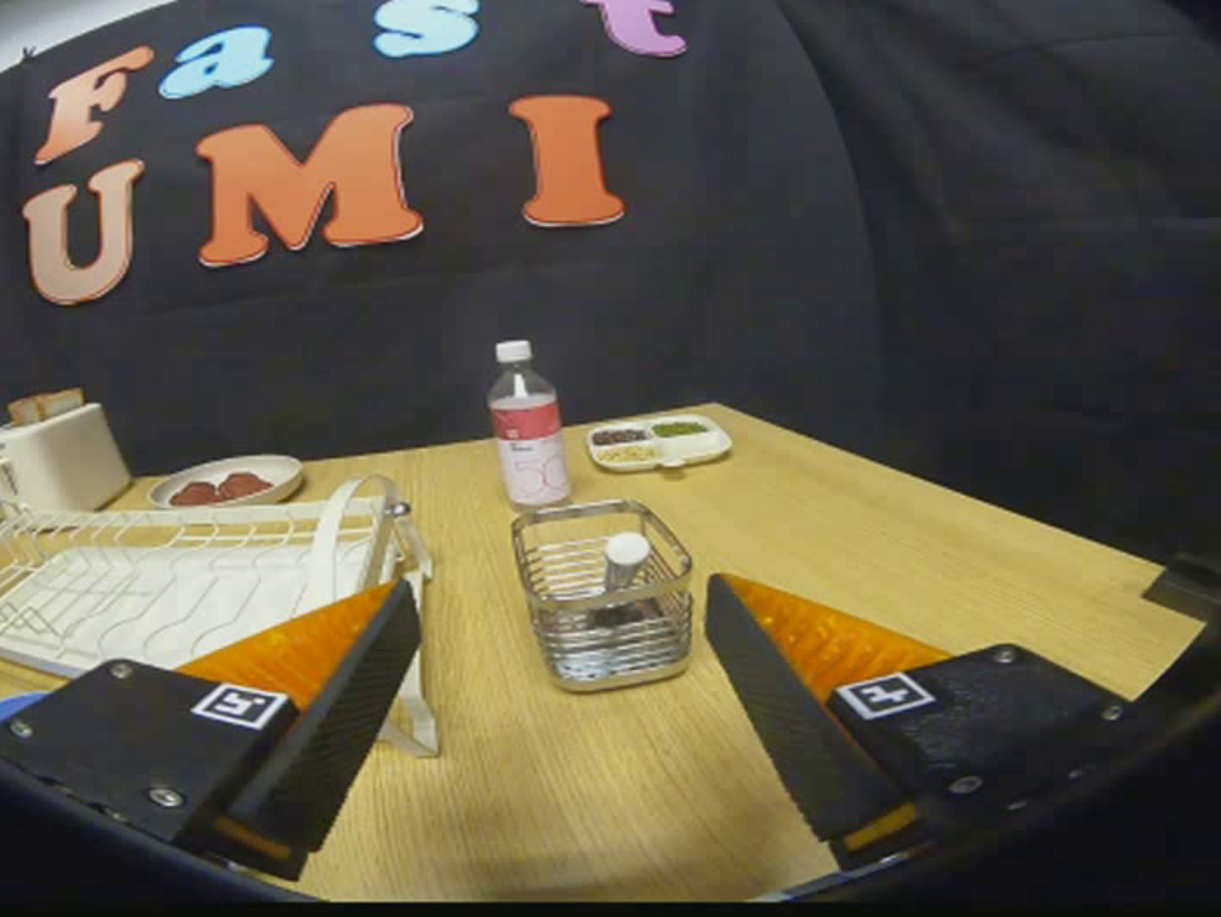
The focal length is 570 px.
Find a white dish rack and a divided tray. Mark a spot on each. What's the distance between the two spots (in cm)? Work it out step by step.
White dish rack: at (126, 580), depth ≈ 36.4 cm
Divided tray: at (660, 442), depth ≈ 59.9 cm
Offset in the image plane ≈ 49.3 cm
Depth offset = 59.9 − 36.4 = 23.5 cm
Straight-line distance = √(offset in the image plane² + depth offset²) = √(49.3² + 23.5²) = 54.6 cm
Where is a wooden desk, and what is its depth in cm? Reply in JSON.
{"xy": [910, 562], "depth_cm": 29.7}
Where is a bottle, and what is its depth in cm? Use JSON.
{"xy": [527, 427], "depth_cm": 48.6}
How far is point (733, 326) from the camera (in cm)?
84.3
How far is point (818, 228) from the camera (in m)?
0.83
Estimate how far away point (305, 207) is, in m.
0.71
